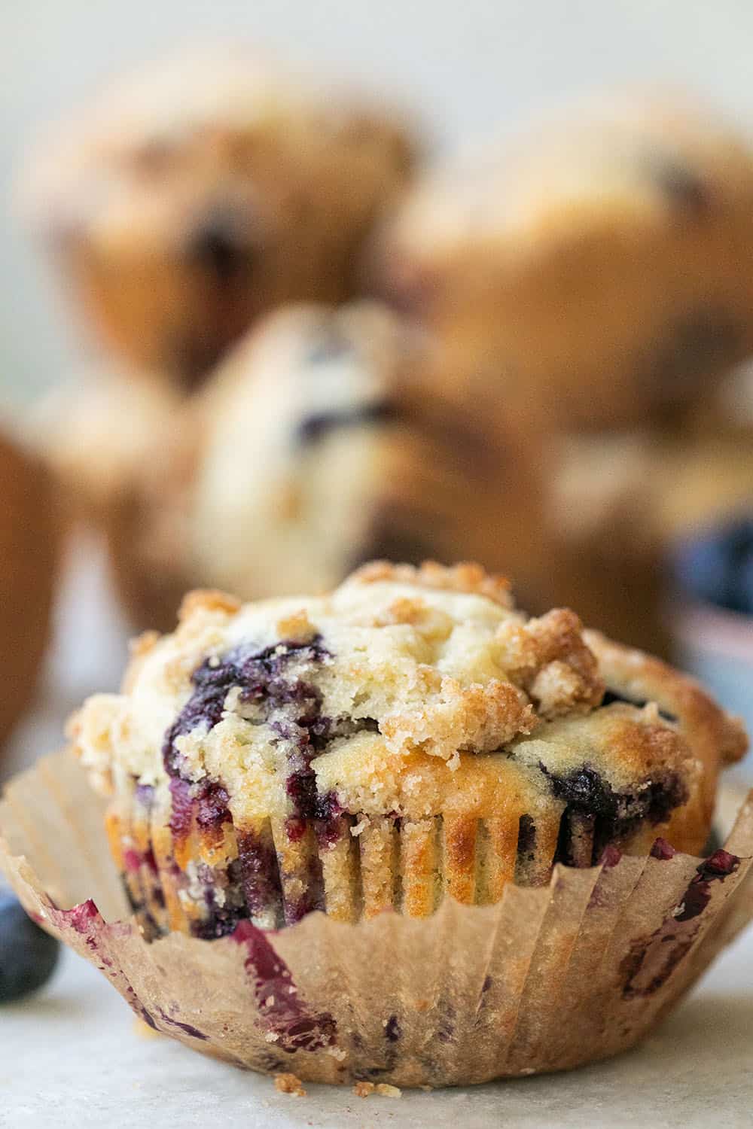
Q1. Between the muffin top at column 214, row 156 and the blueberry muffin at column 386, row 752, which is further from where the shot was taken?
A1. the muffin top

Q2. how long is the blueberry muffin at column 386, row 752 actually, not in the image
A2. 0.069 m

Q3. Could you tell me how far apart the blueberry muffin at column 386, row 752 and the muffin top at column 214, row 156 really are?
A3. 0.218 m

